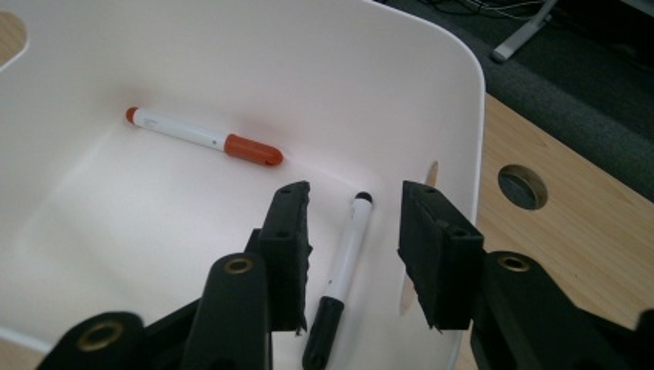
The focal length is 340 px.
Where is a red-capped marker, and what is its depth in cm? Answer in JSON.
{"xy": [239, 147], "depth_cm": 26.9}
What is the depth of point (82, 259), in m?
0.225
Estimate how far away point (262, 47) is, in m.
0.214
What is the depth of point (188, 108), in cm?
27.8
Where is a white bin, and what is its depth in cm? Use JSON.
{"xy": [341, 80], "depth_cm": 21.5}
